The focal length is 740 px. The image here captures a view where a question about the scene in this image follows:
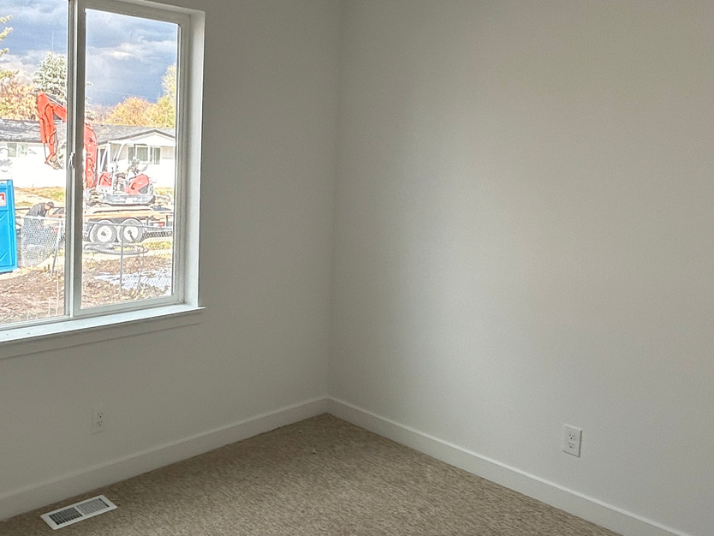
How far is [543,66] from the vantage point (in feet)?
10.6

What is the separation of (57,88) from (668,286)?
2577 millimetres

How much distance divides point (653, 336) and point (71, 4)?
8.90 ft

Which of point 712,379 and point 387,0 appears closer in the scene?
point 712,379

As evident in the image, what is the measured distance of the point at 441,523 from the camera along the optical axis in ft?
10.4

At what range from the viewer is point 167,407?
135 inches

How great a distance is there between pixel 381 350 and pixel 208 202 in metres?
1.25

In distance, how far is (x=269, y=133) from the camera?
12.1ft

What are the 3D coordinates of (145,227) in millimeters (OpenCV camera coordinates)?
(-1008, -201, 3374)

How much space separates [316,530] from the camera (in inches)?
119

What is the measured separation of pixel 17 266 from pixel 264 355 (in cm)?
141

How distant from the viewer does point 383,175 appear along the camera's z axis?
12.7ft

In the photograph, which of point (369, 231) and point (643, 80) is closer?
point (643, 80)

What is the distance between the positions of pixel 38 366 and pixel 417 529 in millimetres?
1653

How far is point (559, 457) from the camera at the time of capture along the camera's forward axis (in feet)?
11.1

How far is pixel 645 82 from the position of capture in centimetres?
298

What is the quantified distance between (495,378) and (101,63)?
2.29 meters

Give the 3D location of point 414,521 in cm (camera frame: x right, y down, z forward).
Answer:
(21, 101, 316)

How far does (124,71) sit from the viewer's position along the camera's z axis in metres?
3.15

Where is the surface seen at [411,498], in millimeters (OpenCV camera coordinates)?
(208, 979, 3362)

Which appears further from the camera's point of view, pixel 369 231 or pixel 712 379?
pixel 369 231
